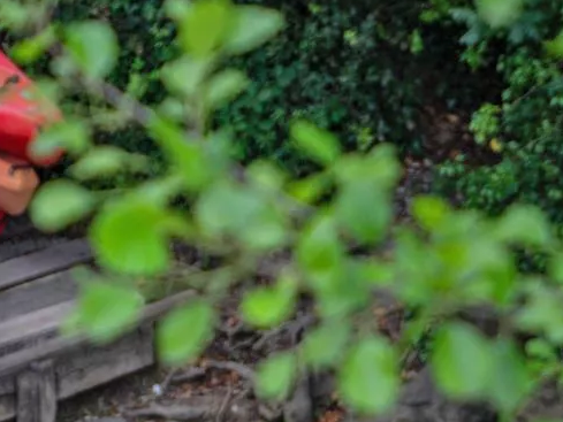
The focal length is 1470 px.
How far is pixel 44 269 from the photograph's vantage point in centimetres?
827

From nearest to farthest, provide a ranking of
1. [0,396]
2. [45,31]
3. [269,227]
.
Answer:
1. [269,227]
2. [45,31]
3. [0,396]

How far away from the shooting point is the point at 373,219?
4.72 feet

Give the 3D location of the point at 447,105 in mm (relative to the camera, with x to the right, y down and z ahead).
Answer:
(1022, -654, 9183)

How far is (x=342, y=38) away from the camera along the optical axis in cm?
861

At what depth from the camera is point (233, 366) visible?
26.4ft

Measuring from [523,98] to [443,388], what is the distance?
6.26 meters

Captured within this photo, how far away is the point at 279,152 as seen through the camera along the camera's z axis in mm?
8451

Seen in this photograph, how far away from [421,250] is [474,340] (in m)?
0.13

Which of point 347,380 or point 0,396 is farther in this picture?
point 0,396

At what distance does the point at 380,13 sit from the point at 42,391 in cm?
307

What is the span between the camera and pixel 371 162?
5.10 ft

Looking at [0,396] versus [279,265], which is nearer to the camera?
[279,265]

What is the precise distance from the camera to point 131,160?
1643 mm

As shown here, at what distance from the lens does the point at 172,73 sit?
1536 mm

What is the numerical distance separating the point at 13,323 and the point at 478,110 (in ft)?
9.59

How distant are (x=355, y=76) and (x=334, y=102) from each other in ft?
0.67

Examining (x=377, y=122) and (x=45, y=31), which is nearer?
(x=45, y=31)

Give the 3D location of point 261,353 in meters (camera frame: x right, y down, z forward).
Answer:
(-0.11, 0.81, 8.35)

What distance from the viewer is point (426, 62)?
9.09 m

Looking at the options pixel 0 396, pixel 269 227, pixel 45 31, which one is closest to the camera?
pixel 269 227

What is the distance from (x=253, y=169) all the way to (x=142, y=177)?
642 centimetres

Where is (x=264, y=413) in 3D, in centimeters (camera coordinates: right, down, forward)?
(-10, 110, 796)
